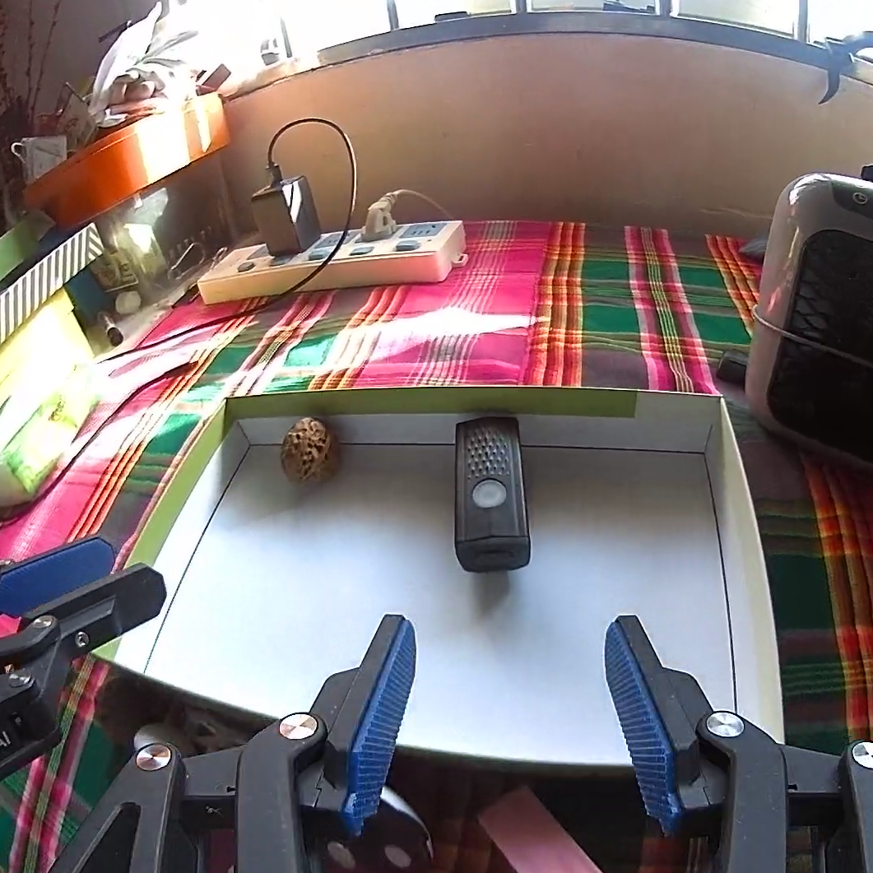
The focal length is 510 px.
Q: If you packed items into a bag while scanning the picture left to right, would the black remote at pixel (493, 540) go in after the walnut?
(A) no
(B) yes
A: (B) yes
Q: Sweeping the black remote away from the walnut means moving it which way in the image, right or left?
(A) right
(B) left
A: (A) right
